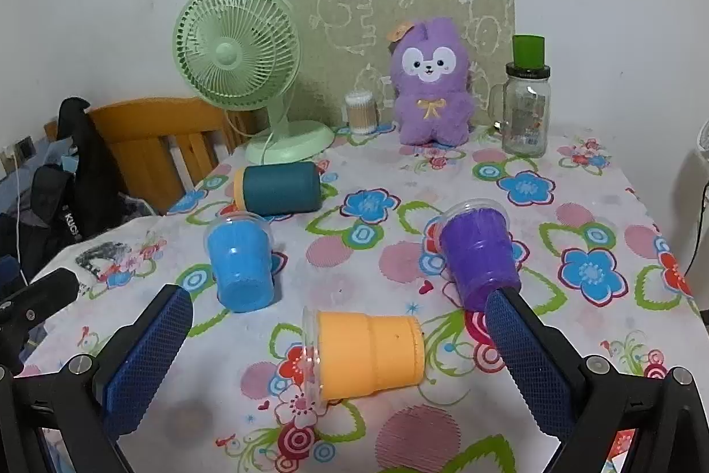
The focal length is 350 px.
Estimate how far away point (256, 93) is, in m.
0.54
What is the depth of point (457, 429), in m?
0.20
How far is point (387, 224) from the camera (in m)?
0.42
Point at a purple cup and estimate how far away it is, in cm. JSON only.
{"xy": [476, 244], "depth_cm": 27.8}
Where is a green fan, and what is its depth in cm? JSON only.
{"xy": [234, 42], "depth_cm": 47.7}
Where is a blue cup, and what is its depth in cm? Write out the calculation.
Position in the image: (237, 241)
Endpoints: (232, 212), (250, 311)
Span in pixels = √((250 - 232)² + (311 - 212)²) = 101 px
Real span ≈ 10.0 cm
Distance from the camera = focal length · real span / span in pixels = 350 · 10.0 / 101 = 34.7 cm
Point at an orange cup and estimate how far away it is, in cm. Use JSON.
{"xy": [355, 355], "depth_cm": 20.7}
